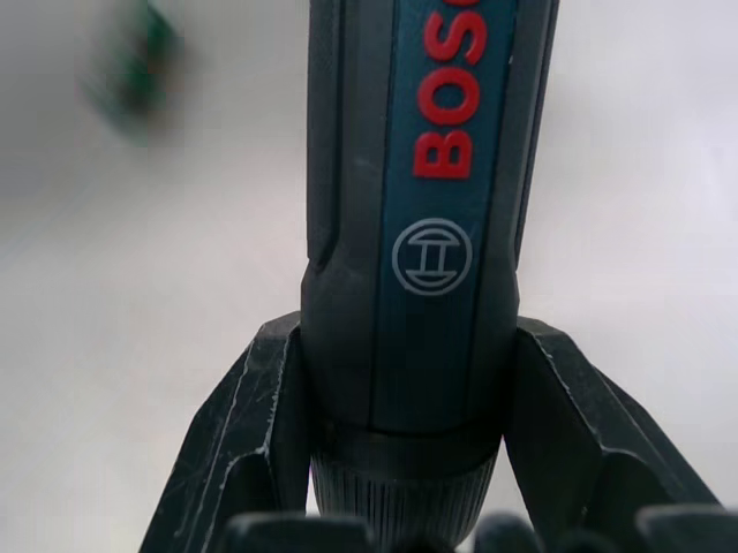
### At what distance from the camera does point (400,211) appear?
(A) 25 cm (B) 13 cm (C) 6 cm
C

### Point (121,24) and point (322,137): which one is nearer to the camera?
(A) point (322,137) (B) point (121,24)
A

### What's the as-the-crow-flies distance from point (318,395) to point (121,24)?
(A) 4 cm (B) 2 cm (C) 16 cm (D) 8 cm
C

### Give me the direct distance from point (221,432) to point (519,76).
(A) 3 cm (B) 6 cm
B

### Depth reading at point (318,395)?
(A) 8 cm (B) 5 cm
A

### At what distance from the camera does point (497,80) appear?
(A) 2 cm (B) 6 cm (C) 3 cm
B

### So how far away from us is point (221,432) in this picture?
(A) 4 cm (B) 6 cm
B

### Tell me if point (519,76) is nearer to the camera than 10 cm.
(A) Yes (B) No
A

